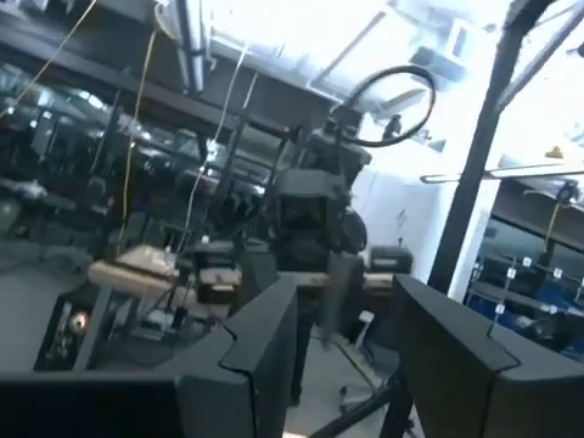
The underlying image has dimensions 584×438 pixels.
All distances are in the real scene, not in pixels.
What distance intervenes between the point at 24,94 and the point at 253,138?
239.1cm

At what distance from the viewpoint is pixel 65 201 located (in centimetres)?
402.6

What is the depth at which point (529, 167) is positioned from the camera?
3.109 meters

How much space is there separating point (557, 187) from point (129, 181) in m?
5.151

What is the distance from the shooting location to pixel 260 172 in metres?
4.768

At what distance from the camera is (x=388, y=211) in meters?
4.600

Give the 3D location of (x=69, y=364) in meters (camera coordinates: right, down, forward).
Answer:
(-1.237, 0.813, 2.243)

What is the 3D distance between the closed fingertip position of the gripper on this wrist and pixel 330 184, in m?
0.225

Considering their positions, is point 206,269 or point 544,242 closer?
point 206,269

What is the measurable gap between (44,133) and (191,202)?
163.7 cm

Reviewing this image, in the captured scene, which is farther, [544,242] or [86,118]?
[544,242]

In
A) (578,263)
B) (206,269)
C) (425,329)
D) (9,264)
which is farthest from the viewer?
(578,263)

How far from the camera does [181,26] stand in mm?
3351

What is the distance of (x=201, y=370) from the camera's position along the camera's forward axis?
0.058m

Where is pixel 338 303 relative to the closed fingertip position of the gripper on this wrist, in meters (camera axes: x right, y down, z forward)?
(0.020, 0.043, 0.186)

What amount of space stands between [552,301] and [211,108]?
4683 millimetres

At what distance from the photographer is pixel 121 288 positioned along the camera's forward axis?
1.815m

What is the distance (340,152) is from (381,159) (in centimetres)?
446.8

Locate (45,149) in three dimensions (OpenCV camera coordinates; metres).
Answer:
(-2.544, -0.723, 4.196)

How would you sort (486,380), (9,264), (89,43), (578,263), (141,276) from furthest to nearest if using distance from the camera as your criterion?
1. (578,263)
2. (89,43)
3. (9,264)
4. (141,276)
5. (486,380)

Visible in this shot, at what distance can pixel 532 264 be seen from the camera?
15.343 ft

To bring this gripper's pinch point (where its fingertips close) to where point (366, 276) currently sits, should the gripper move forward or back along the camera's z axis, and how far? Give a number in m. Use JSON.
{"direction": "forward", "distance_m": 0.208}

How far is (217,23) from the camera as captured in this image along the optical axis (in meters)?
3.955

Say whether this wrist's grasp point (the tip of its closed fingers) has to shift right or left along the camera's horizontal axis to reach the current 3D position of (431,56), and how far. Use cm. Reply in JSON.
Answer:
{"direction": "right", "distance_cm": 107.2}

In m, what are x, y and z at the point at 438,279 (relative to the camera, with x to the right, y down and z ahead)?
(0.288, 0.118, 0.757)

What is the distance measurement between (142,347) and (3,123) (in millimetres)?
3105
